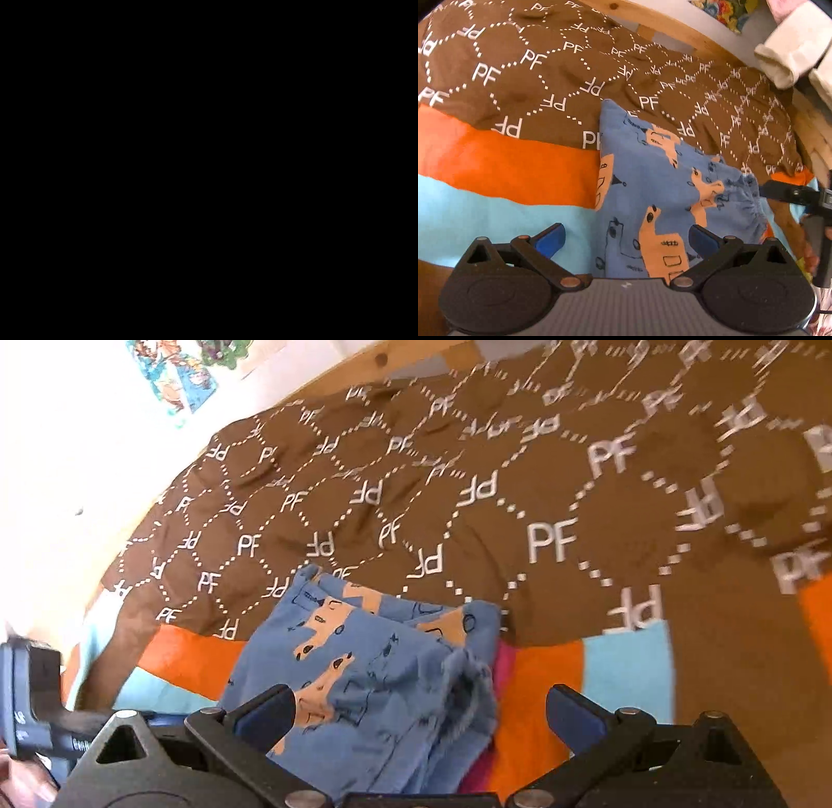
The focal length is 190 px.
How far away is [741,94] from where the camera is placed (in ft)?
1.433

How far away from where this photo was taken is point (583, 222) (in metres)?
0.161

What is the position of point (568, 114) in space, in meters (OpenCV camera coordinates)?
(-0.072, -0.069, 0.234)

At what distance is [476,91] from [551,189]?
0.468 feet

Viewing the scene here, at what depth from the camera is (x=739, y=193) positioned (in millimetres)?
221

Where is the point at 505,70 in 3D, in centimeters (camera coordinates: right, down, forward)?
(-14.5, -12.1, 17.9)

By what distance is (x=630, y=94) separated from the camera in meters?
0.306

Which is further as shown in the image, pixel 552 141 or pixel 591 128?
pixel 591 128

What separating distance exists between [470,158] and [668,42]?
56.0 cm

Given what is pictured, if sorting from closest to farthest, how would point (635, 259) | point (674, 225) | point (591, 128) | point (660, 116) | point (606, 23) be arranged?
point (635, 259) → point (674, 225) → point (591, 128) → point (660, 116) → point (606, 23)

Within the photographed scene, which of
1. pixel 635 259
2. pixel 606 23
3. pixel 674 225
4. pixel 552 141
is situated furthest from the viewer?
pixel 606 23

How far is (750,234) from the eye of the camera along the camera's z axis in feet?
0.606

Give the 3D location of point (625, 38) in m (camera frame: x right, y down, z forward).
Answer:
(-0.001, -0.311, 0.386)

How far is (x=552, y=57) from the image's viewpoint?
0.225 metres

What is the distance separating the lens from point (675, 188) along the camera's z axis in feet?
0.620

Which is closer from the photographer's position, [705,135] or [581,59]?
[581,59]

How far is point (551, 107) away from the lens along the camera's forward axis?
224 millimetres

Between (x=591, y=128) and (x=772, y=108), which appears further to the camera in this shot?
(x=772, y=108)

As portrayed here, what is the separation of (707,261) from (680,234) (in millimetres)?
105

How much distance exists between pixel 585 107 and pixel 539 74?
8.1cm

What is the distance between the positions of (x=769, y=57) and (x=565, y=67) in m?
0.499

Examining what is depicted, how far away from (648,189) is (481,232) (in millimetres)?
149

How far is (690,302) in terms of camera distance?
4.6 centimetres
